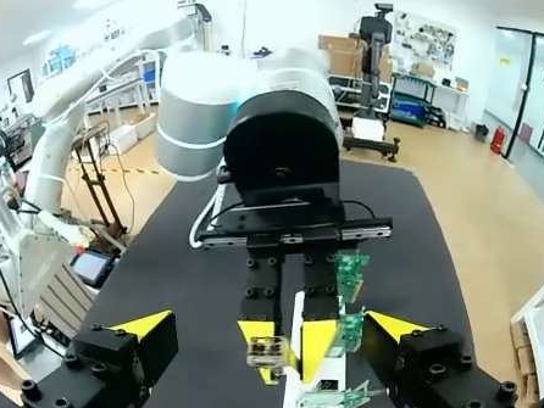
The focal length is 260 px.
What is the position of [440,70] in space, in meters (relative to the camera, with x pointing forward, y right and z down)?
(3.136, 2.710, -2.284)

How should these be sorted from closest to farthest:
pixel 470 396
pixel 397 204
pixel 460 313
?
pixel 470 396 → pixel 460 313 → pixel 397 204

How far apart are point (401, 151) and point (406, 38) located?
7.276 feet

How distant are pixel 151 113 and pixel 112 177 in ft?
4.366

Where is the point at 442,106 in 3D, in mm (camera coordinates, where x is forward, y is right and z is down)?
(3460, 2843, -1734)

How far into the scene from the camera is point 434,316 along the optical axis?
13.31 inches

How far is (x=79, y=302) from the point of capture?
0.593m

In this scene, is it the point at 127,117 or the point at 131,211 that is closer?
the point at 131,211

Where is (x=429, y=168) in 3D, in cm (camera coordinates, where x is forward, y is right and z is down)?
(226.1, 159.6, -39.3)

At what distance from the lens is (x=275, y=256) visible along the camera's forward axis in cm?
17.5

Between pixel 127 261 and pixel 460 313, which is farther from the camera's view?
pixel 127 261

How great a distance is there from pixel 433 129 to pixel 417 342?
414.1 centimetres

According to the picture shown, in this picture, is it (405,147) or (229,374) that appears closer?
(229,374)

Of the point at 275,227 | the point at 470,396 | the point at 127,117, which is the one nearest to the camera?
the point at 470,396

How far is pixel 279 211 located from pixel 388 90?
3.632 meters

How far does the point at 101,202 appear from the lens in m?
1.898

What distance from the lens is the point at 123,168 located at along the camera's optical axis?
2.418 m

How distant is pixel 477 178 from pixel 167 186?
310.7 cm

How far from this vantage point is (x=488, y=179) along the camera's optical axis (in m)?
2.151

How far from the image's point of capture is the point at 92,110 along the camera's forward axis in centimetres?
464.9

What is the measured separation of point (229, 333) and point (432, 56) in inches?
180.93

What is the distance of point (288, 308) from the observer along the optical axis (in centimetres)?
37.8

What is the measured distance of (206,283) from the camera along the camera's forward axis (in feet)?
1.373
